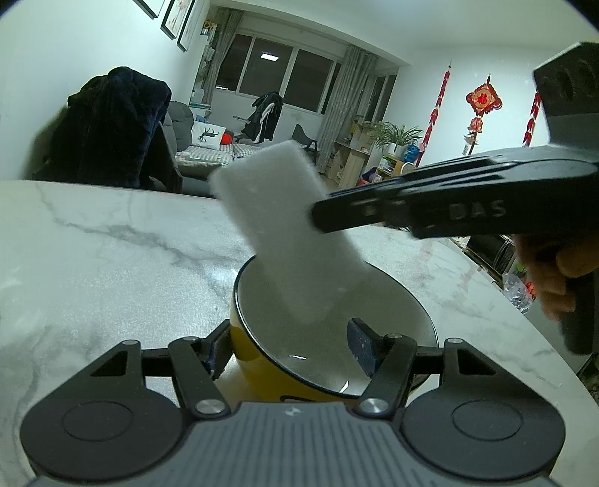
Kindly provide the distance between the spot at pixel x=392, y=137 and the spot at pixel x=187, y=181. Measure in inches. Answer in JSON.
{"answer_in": 118.7}
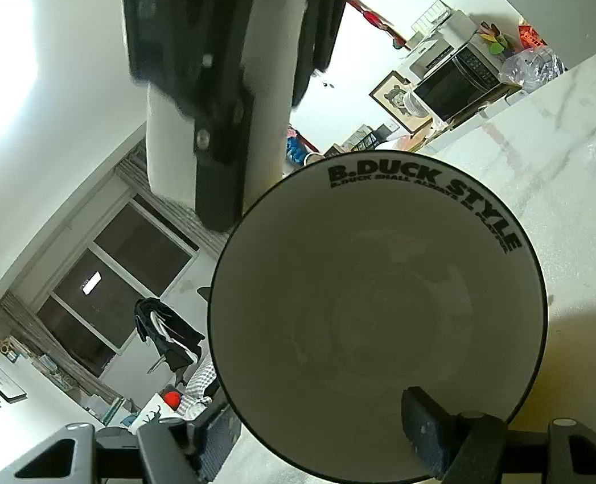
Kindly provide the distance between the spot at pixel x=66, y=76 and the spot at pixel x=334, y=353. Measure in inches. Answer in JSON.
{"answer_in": 153.0}
